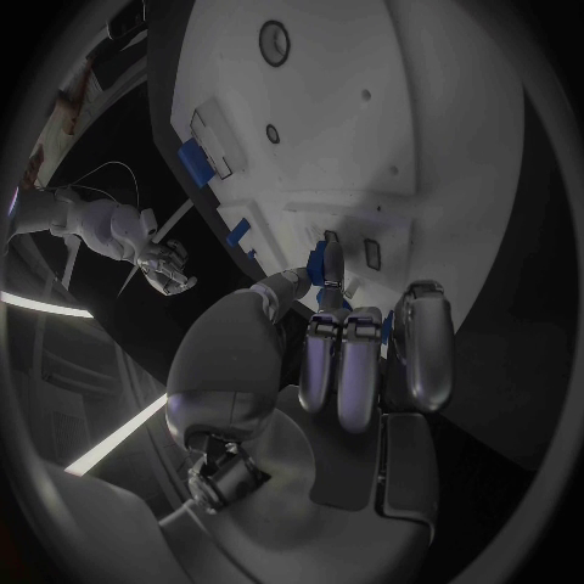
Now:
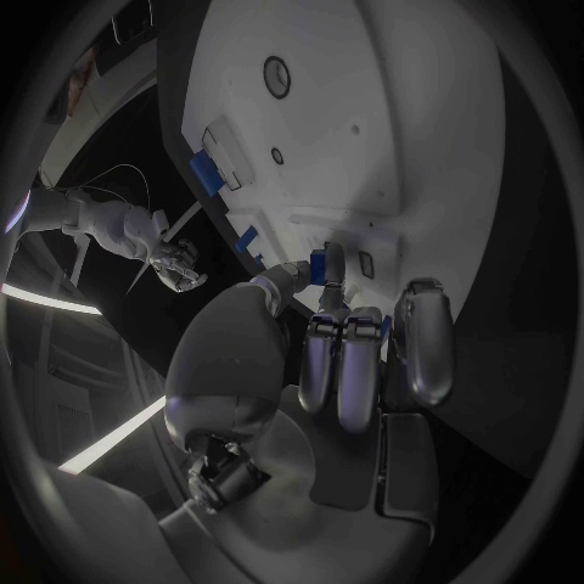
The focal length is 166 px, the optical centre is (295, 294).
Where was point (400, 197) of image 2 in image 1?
[416, 175]
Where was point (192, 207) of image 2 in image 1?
[184, 205]
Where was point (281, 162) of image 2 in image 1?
[277, 141]
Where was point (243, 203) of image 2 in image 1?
[235, 194]
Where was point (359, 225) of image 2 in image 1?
[365, 210]
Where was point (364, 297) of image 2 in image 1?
[367, 291]
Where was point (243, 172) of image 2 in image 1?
[235, 157]
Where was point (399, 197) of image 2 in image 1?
[415, 175]
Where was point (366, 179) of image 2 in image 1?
[377, 153]
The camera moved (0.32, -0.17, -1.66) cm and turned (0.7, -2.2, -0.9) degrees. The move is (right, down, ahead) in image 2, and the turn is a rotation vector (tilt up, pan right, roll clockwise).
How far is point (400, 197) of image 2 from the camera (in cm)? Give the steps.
In image 1: (416, 175)
Lens distortion: too large to triangulate
Depth: about 7.3 cm
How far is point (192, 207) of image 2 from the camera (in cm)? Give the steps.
In image 1: (184, 205)
Lens distortion: too large to triangulate
Depth: about 91.2 cm
